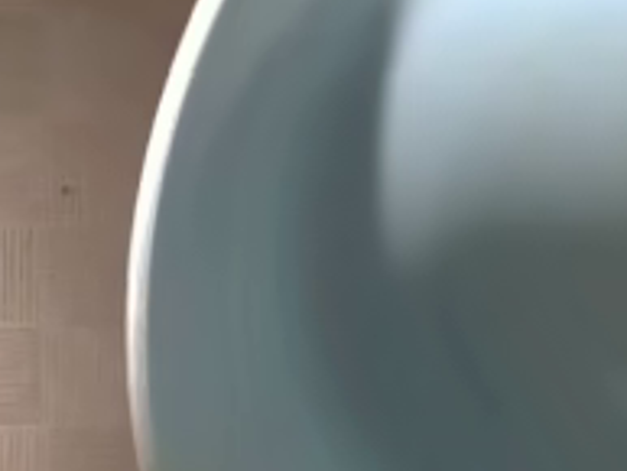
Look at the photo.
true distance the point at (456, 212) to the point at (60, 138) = 47 mm.
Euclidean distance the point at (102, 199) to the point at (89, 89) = 13 mm.
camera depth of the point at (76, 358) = 126 mm.
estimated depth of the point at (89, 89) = 122 mm.
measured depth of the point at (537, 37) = 115 mm.
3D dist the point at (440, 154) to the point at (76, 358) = 50 mm.
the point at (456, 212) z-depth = 118 mm.
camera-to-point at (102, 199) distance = 124 mm.
